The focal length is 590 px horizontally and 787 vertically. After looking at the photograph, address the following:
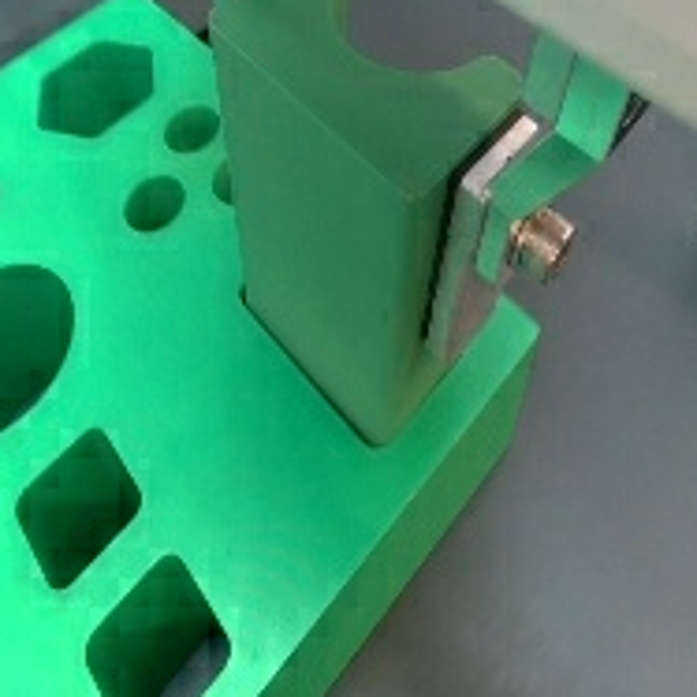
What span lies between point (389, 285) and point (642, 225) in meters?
0.181

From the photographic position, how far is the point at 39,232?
194 mm

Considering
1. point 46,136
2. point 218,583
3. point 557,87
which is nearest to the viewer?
point 557,87

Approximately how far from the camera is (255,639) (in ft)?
0.431

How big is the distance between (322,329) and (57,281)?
0.328 feet

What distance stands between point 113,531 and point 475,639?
0.116 meters

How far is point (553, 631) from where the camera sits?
178 millimetres

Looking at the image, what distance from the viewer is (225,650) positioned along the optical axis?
0.177 meters

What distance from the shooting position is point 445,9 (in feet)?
1.090

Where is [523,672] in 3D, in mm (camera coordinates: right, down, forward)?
(51, 71, 173)

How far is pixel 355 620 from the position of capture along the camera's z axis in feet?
0.511

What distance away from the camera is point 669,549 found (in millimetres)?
188

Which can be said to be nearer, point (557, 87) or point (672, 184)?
point (557, 87)

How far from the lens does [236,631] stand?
5.20 inches

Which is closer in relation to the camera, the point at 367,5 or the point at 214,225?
the point at 214,225

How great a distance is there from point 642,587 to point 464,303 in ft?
0.361

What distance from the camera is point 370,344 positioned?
0.131 metres

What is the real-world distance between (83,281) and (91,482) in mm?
49

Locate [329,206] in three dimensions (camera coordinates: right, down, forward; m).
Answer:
(-0.004, -0.022, 0.118)

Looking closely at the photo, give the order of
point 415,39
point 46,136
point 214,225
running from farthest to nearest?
point 415,39
point 46,136
point 214,225

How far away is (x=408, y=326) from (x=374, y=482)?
0.125 ft

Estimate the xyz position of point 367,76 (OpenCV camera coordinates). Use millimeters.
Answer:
(4, -40, 115)

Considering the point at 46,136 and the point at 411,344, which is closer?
the point at 411,344
